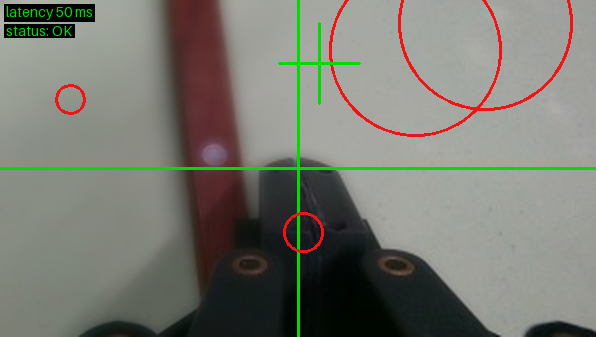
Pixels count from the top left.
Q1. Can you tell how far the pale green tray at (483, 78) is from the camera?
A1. 15.7 cm.

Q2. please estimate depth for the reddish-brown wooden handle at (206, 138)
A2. 11.3 cm.

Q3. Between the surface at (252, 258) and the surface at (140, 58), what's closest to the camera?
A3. The surface at (252, 258) is nearer.

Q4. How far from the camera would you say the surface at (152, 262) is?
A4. Roughly 10.2 cm.

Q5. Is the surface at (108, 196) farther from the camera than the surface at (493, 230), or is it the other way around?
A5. the surface at (493, 230)

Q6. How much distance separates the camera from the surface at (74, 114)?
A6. I'd say 11.1 cm.

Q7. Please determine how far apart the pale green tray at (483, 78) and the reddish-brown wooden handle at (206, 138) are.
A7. Around 10.2 cm, point to point.

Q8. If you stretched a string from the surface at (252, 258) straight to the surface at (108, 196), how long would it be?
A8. ~5.3 cm

